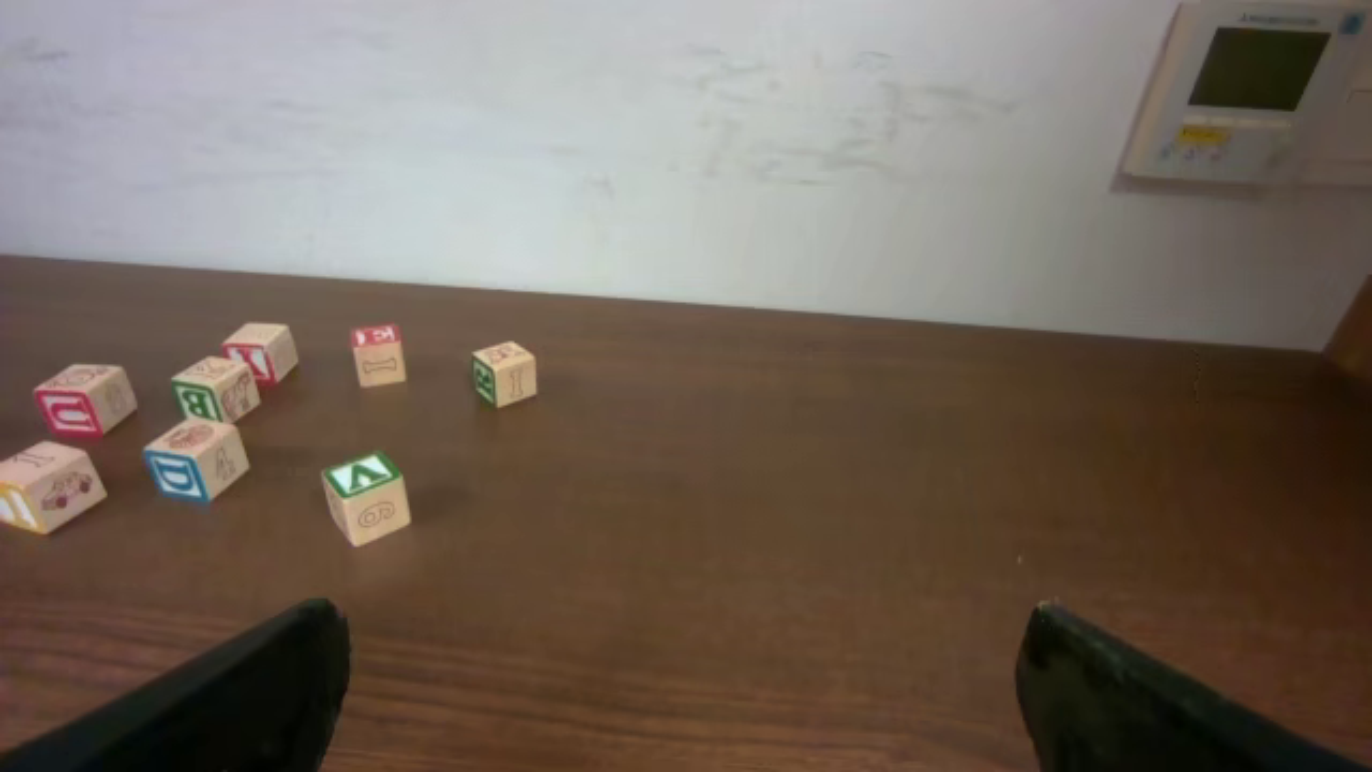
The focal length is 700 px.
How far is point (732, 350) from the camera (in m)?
0.552
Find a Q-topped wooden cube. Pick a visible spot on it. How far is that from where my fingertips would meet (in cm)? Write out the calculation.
Where the fingertips would meet: pixel (678, 639), depth ≈ 9.5 cm
Q-topped wooden cube: pixel (502, 363), depth ≈ 44.9 cm
Ahead = object depth - fingertip depth = 44.9 - 9.5 = 35.4 cm
Right of the fingertips ≈ -11.4 cm
Down from the fingertips ≈ -4.8 cm
Distance = √(ahead² + right² + down²) = √(35.4² + (-11.4)² + (-4.8)²) = 37.5 cm
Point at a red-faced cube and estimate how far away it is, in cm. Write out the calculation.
Pixel: (260, 346)
Edges: (243, 328), (287, 372)
Size in pixels = √((287 - 243)² + (372 - 328)²) = 62 px
Actual size ≈ 4.0 cm
Depth = focal length · actual size / size in pixels = 700 · 4.0 / 62 = 45.2 cm
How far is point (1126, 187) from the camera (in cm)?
54.9
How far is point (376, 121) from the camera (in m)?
0.565
